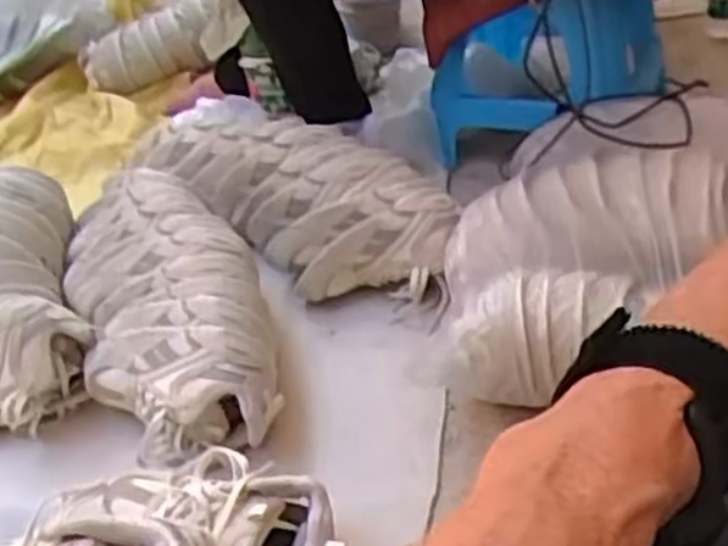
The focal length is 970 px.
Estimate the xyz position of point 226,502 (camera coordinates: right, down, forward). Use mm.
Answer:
(-114, 190, 797)

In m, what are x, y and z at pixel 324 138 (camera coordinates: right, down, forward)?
(-0.052, -0.180, 1.293)

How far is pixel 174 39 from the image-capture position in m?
1.928

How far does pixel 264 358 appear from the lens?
992 millimetres

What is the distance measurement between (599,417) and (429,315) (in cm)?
93.9

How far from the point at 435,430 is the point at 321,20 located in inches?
26.68

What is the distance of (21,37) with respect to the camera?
190.8 cm

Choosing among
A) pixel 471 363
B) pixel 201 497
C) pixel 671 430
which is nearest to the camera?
pixel 671 430

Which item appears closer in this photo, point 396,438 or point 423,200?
point 396,438

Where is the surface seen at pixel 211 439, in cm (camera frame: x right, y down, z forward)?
(-15.9, 17.3, 100.3)

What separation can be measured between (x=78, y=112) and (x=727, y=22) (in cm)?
121.8

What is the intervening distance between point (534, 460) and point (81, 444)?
92.6cm

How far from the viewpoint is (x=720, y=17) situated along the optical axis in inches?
69.50

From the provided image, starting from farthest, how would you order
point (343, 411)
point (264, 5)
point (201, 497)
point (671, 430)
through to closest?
point (264, 5) > point (343, 411) > point (201, 497) > point (671, 430)

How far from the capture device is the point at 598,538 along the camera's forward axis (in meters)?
0.237

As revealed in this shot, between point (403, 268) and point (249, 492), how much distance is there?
1.456 ft

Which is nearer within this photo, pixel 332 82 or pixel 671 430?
pixel 671 430

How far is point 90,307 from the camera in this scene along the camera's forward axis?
1194 mm

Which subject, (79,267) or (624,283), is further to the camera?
(79,267)

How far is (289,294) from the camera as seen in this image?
1260 millimetres

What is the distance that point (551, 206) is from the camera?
42.48 inches

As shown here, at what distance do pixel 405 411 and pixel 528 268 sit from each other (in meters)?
0.206

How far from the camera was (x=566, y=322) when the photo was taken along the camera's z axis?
95.1 cm
